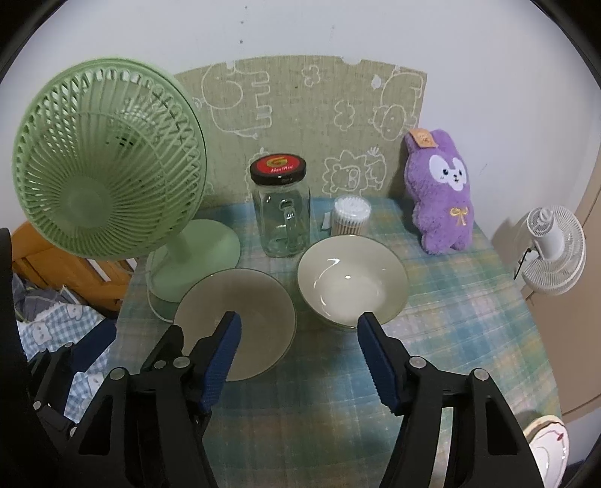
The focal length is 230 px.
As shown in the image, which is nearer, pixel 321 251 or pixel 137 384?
pixel 137 384

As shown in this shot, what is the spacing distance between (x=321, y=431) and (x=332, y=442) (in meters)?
0.02

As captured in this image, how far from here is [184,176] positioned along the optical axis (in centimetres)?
16.8

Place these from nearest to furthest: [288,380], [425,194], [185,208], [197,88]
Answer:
[185,208] → [288,380] → [197,88] → [425,194]

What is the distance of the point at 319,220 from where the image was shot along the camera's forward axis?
0.41 meters

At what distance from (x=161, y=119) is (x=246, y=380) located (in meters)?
0.27

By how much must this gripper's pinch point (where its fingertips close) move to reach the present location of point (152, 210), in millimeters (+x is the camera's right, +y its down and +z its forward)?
(-123, -75, 33)

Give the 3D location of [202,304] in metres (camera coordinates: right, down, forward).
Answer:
(-0.107, 0.053, 0.238)

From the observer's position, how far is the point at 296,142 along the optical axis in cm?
35.4

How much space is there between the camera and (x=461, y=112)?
29.9 centimetres

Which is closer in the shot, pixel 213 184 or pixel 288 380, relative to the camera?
pixel 288 380

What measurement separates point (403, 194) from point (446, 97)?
0.23 meters

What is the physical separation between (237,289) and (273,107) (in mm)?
276

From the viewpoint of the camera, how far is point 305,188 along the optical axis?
284 mm

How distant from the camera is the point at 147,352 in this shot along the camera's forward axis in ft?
0.80

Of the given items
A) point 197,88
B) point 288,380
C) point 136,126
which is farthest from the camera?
point 197,88

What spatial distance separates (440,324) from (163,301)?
39.7 centimetres

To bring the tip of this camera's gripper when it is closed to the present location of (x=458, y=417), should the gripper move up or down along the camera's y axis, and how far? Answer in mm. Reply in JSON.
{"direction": "down", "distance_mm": 23}

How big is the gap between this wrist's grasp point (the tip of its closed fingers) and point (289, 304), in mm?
94

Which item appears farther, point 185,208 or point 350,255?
point 350,255

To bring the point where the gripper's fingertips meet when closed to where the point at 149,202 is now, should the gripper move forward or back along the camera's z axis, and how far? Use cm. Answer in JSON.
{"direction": "forward", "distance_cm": 2.5}

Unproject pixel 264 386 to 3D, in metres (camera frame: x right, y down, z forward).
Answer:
(-0.038, 0.144, 0.227)

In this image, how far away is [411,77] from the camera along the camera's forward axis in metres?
0.26

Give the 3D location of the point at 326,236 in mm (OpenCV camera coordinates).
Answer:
(46, -35, 386)

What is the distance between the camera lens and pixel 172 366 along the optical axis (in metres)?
0.07

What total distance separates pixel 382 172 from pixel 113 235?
0.43 meters

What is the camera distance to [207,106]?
0.29 meters
